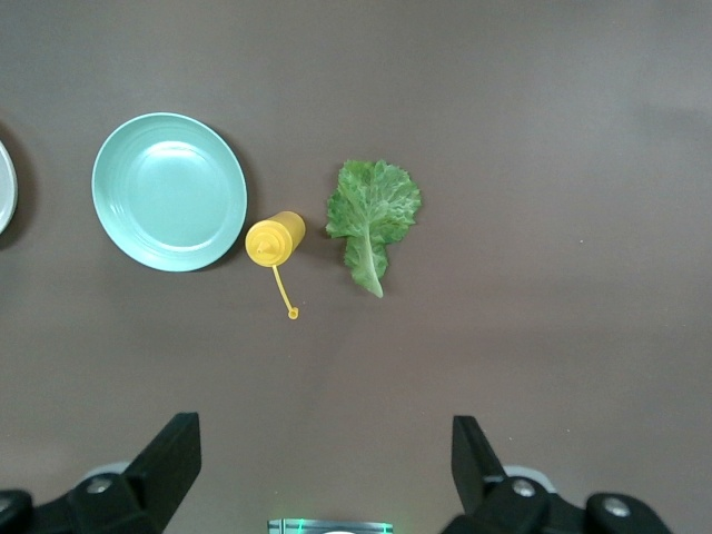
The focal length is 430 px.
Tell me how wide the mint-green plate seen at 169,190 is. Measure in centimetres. Approx. 20.0 centimeters
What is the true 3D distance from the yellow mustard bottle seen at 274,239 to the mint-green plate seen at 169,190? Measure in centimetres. Approx. 22.7 centimeters
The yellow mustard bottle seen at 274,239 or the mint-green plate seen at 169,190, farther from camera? The mint-green plate
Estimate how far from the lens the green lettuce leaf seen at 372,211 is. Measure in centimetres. Approx. 54.7 centimeters
